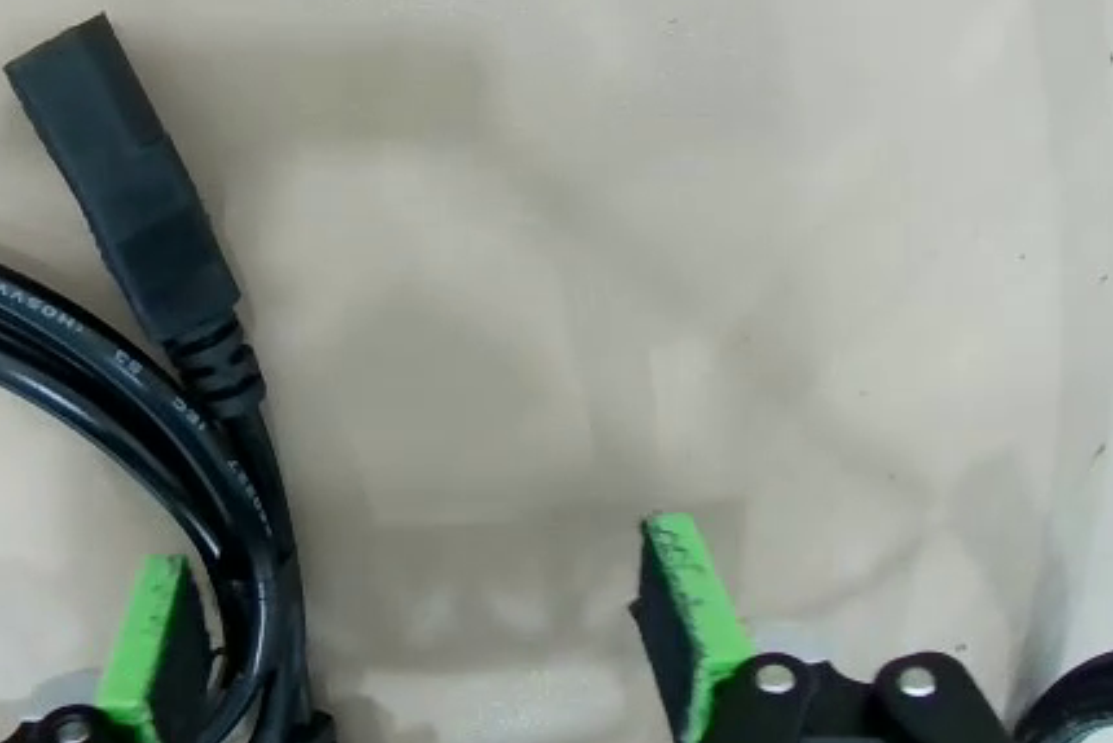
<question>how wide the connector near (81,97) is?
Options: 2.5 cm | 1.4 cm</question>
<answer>1.4 cm</answer>
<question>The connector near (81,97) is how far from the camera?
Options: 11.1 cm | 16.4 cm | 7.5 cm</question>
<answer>11.1 cm</answer>
